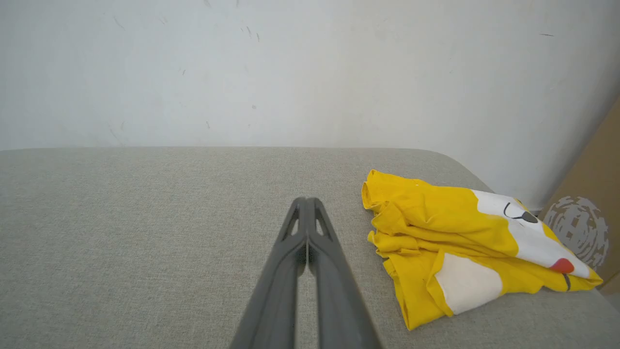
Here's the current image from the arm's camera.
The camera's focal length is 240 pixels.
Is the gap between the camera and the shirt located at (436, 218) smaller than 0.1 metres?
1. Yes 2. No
2. No

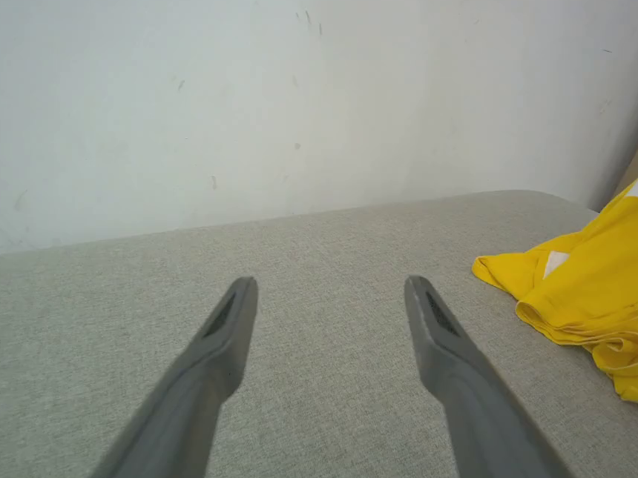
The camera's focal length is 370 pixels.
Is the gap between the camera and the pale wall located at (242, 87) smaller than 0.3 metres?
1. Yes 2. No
2. No

